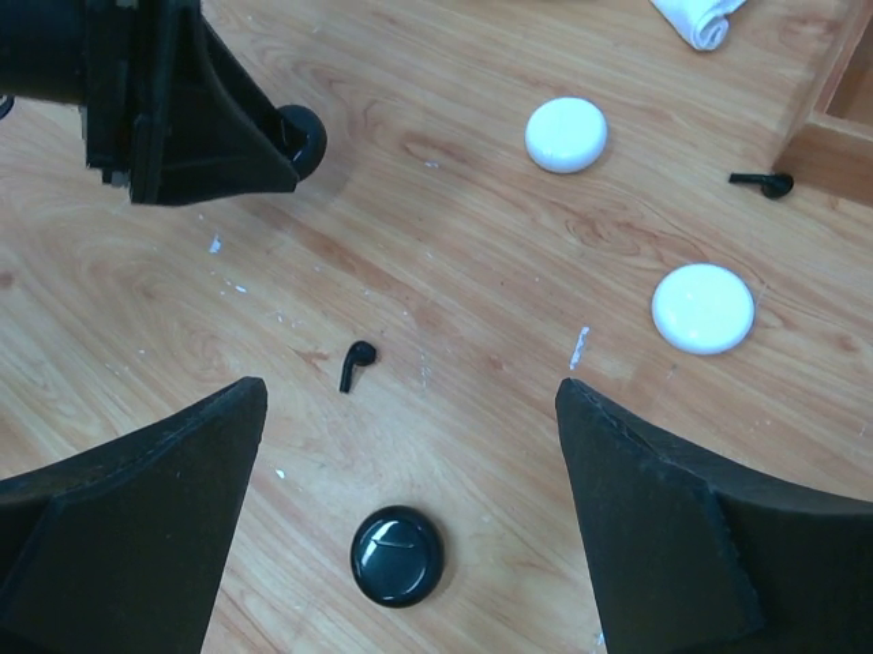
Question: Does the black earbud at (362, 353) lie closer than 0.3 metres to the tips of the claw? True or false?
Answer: true

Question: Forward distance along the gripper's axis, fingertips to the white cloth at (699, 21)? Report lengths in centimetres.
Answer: Estimated 27.9 centimetres.

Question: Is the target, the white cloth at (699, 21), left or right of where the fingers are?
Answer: Hmm, right.

